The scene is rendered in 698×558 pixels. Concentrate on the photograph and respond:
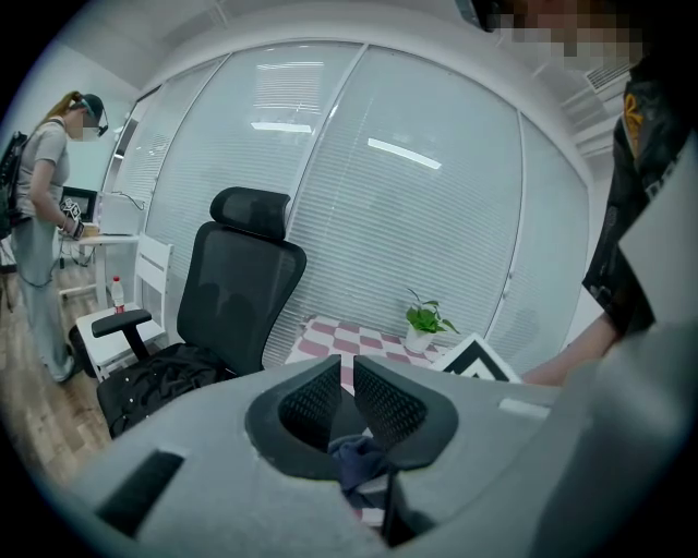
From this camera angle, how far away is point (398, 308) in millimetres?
696

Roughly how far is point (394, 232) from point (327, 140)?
20.52 inches

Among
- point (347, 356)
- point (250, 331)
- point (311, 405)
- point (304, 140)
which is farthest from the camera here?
point (304, 140)

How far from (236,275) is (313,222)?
0.368m

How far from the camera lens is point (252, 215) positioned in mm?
520

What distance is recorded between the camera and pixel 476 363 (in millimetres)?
109

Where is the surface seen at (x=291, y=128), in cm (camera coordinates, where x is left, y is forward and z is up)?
(26.9, 58.7, 69.4)

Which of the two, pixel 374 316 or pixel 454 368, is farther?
pixel 374 316

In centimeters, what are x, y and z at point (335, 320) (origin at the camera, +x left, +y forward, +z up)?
(5.9, 66.5, -18.3)

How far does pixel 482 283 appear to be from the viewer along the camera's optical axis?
67.5 centimetres

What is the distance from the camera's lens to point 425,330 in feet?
1.765

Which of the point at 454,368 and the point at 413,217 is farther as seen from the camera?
the point at 413,217

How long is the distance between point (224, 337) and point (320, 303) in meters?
0.408

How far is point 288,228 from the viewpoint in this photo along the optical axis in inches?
25.99

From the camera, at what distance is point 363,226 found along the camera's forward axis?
2.165 feet

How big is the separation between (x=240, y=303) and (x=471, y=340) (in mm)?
642

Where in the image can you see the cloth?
(354,463)

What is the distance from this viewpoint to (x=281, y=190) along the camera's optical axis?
24.53 inches
